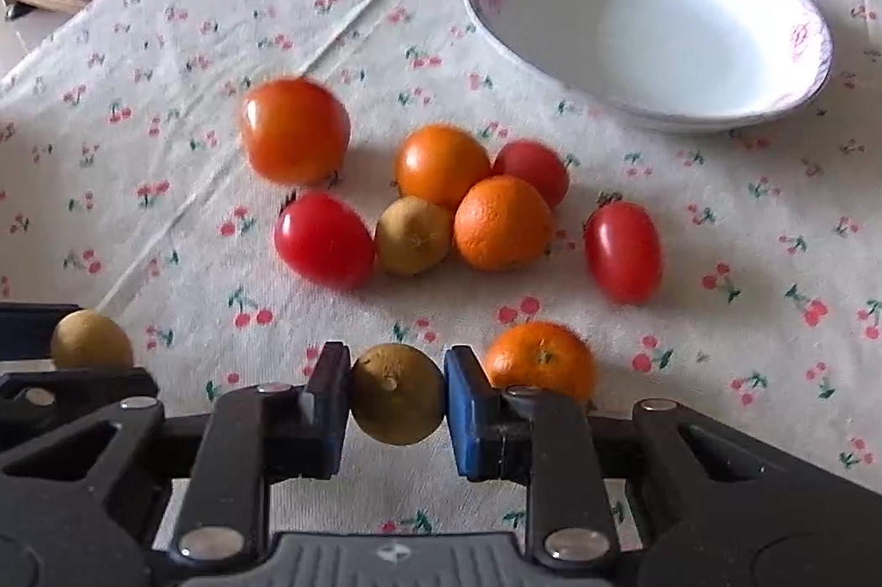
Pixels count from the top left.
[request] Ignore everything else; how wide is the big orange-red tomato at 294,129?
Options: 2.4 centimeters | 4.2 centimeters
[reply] 4.2 centimeters
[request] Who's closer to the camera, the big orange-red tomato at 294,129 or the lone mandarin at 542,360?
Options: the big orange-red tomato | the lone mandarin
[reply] the lone mandarin
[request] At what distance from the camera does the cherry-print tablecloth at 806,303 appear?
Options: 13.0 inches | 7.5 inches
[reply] 7.5 inches
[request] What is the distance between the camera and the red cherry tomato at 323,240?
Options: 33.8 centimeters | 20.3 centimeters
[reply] 20.3 centimeters
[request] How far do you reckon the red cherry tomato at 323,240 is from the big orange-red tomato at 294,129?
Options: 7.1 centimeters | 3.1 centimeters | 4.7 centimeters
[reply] 4.7 centimeters
